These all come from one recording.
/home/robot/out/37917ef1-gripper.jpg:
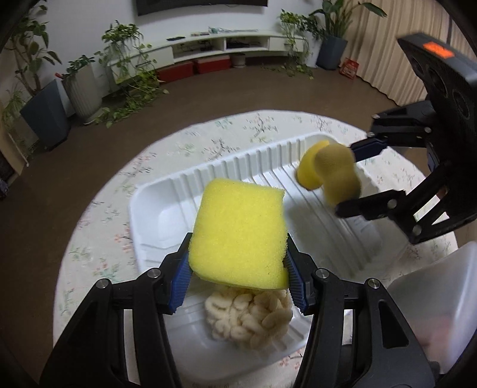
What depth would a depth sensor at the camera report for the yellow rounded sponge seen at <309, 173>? The yellow rounded sponge seen at <309, 173> lies at roughly 20.1 cm from the camera.
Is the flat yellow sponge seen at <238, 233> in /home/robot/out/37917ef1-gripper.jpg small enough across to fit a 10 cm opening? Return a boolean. True
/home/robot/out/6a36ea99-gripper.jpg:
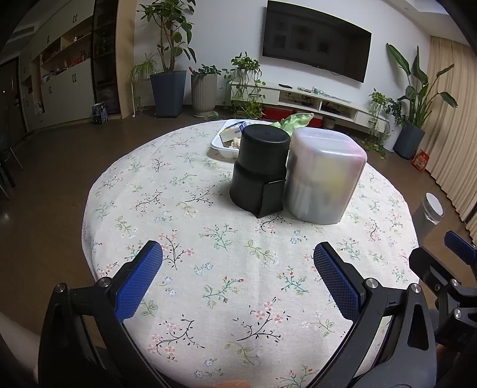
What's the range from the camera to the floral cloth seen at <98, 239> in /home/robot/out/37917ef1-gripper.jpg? In camera coordinates, the floral cloth seen at <98, 239> in /home/robot/out/37917ef1-gripper.jpg has a depth of 16.6 cm.
